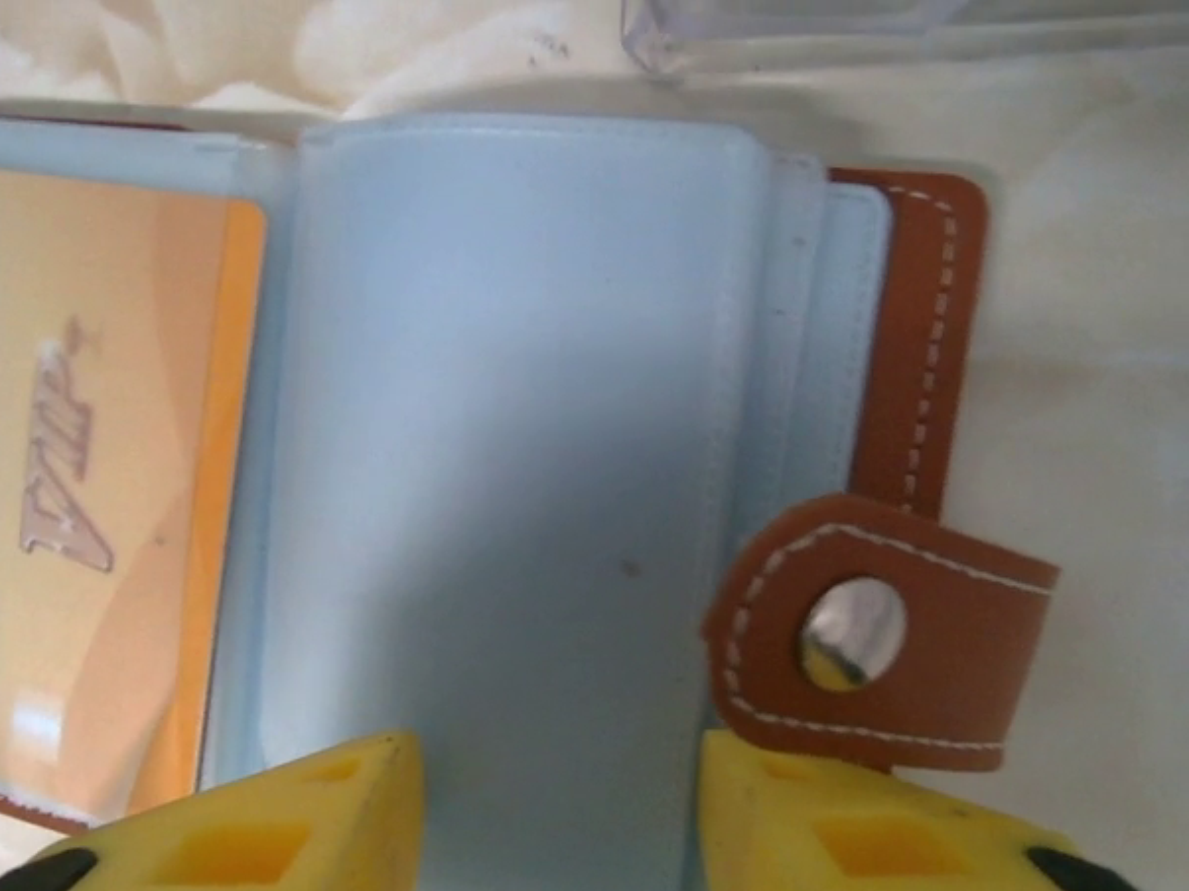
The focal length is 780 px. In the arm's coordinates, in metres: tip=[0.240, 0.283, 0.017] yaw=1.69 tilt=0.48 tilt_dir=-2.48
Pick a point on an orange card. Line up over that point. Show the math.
Orange card: at (64, 507)
Spot straight below the gripper: (563, 768)
Error right in the image ≈ -0.071 m
Error up in the image ≈ 0.031 m
Image right, in the arm's axes = (cos(yaw), sin(yaw)) = (cos(1.69), sin(1.69)) = (-0.119, 0.993)
Image up, in the arm's axes = (-sin(yaw), cos(yaw)) = (-0.993, -0.119)
Move = error right × image right + error up × image up = -0.071 × (-0.119, 0.993) + 0.031 × (-0.993, -0.119) = (-0.022, -0.074) m
New position = tip + move = (0.240, 0.283) + (-0.022, -0.074) = (0.218, 0.209) m
Length of the move = √((-0.022)² + (-0.074)²) = 0.077 m
Lined up before moving (within 0.02 m)? 0.077 ≥ 0.02, so no
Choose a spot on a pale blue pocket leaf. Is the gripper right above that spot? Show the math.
Pale blue pocket leaf: at (519, 446)
Spot straight below the gripper: (563, 768)
Error right in the image ≈ -0.003 m
Error up in the image ≈ 0.040 m
Image right, in the arm's axes = (cos(yaw), sin(yaw)) = (cos(1.69), sin(1.69)) = (-0.119, 0.993)
Image up, in the arm's axes = (-sin(yaw), cos(yaw)) = (-0.993, -0.119)
Move = error right × image right + error up × image up = -0.003 × (-0.119, 0.993) + 0.040 × (-0.993, -0.119) = (-0.039, -0.008) m
New position = tip + move = (0.240, 0.283) + (-0.039, -0.008) = (0.201, 0.275) m
Length of the move = √((-0.039)² + (-0.008)²) = 0.040 m
Lined up (within 0.02 m)? 0.040 ≥ 0.02, so no
